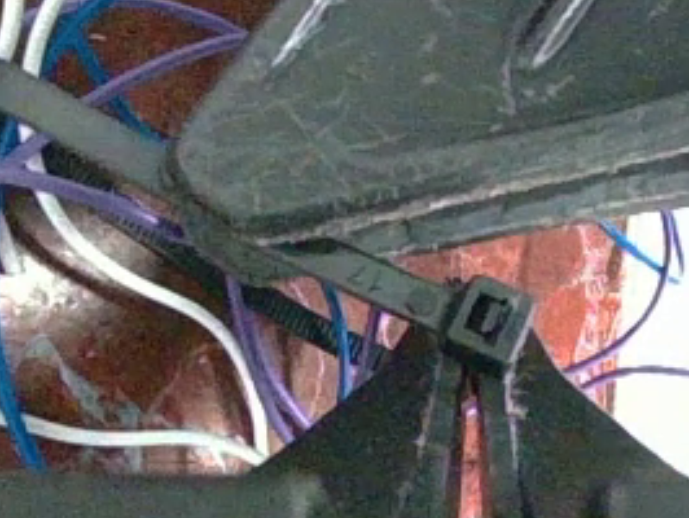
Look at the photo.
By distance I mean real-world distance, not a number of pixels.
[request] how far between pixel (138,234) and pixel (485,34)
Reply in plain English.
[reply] Close to 6.6 cm.
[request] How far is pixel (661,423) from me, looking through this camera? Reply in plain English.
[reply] Pixel (661,423) sits about 25.1 cm away.
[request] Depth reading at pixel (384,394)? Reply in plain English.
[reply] About 10.2 cm.
